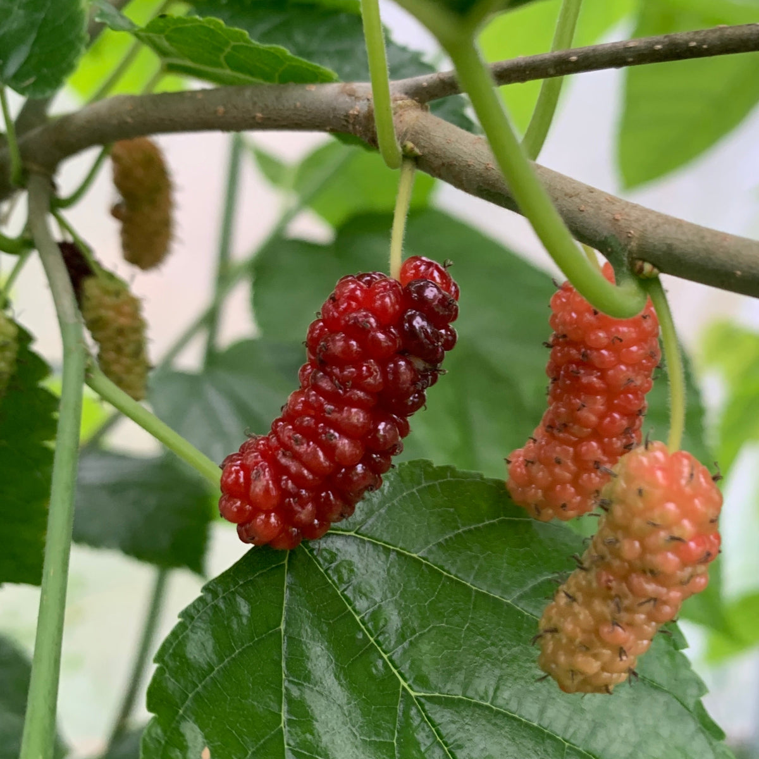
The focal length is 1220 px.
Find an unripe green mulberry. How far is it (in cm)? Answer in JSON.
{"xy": [633, 570], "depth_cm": 11.1}
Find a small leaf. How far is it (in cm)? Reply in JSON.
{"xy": [224, 54], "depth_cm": 14.6}
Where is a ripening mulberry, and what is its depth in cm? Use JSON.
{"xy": [344, 405], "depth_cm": 11.9}
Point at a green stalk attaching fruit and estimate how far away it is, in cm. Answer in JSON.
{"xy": [671, 364], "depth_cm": 11.3}
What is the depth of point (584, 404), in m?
0.126
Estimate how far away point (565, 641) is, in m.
0.115
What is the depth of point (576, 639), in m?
0.114
